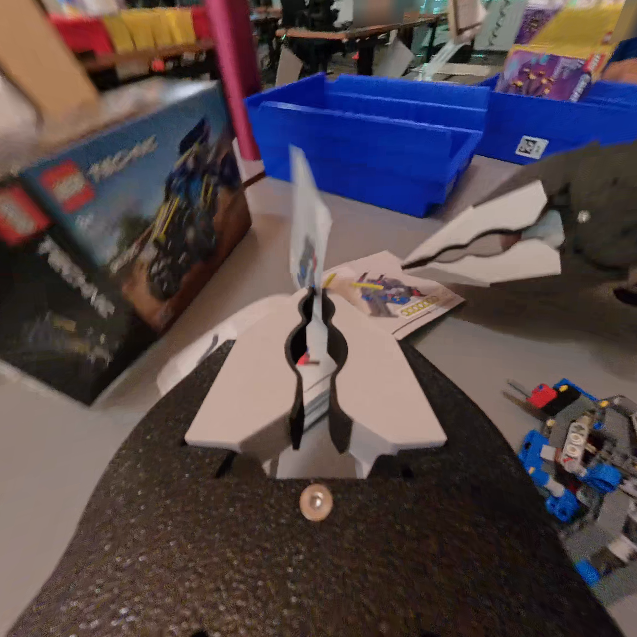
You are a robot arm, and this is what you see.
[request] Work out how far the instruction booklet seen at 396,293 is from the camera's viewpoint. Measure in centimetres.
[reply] 25.7 centimetres.
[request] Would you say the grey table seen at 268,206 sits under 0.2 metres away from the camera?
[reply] No.
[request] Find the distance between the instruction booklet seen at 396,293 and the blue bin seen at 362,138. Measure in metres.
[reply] 0.200 metres.
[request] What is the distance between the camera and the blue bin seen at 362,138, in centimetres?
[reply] 31.6 centimetres.
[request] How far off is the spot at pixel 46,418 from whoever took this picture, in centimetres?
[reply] 19.2 centimetres.
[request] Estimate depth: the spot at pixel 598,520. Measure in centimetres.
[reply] 11.5 centimetres.
